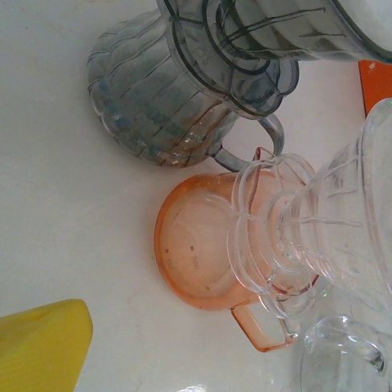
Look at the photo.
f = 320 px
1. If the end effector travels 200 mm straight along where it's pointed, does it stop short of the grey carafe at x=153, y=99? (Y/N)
N
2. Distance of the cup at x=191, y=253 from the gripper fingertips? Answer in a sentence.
Measured from the fingertips, the cup at x=191, y=253 is 157 mm away.
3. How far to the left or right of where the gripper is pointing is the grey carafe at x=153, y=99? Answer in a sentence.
In the left-right direction, the grey carafe at x=153, y=99 is displaced from the claw by 55 mm to the left.
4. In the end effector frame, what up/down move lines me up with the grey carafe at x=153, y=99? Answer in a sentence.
The up/down move of the end effector in its own frame that lines it up with the grey carafe at x=153, y=99 is 42 mm up.
